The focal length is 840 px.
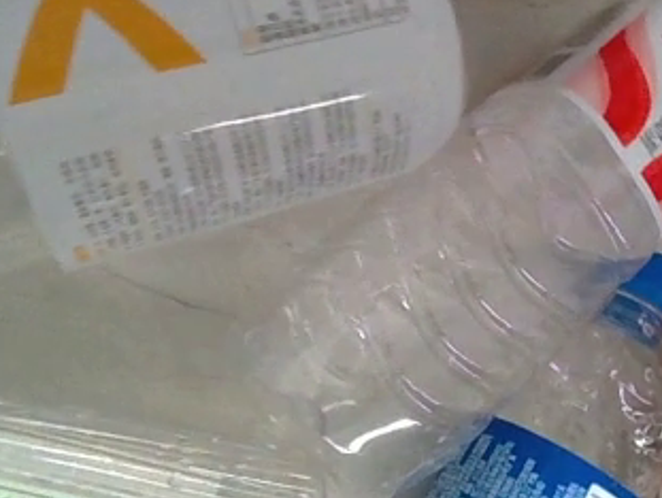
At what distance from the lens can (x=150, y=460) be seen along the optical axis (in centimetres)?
18.1

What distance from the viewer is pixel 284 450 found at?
246mm

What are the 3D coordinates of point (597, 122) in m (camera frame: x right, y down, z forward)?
(0.069, -0.033, 0.210)

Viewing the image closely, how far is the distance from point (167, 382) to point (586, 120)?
133mm

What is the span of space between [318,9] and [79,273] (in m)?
0.100

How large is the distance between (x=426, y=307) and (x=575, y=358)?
0.194 feet

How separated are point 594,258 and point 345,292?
6.6 centimetres

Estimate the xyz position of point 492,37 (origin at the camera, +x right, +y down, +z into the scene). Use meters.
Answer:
(0.053, -0.070, 0.269)

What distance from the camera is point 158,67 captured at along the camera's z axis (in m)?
0.170

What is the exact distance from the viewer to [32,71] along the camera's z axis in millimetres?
165

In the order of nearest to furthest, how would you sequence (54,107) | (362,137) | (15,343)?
(54,107) < (362,137) < (15,343)

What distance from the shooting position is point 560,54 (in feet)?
0.750

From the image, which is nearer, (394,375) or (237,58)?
(237,58)

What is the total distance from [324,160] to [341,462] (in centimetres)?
7.9

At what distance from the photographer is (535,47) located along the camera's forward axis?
0.274 m

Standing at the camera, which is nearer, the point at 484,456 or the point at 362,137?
the point at 362,137

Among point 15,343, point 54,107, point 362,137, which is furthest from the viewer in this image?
point 15,343

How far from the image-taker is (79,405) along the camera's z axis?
0.230 meters

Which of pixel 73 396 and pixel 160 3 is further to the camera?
pixel 73 396

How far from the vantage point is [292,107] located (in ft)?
0.589

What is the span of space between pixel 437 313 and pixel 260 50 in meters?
0.077

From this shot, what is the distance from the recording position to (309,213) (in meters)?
0.250

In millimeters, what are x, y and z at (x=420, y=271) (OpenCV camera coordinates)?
(23, 6, 210)
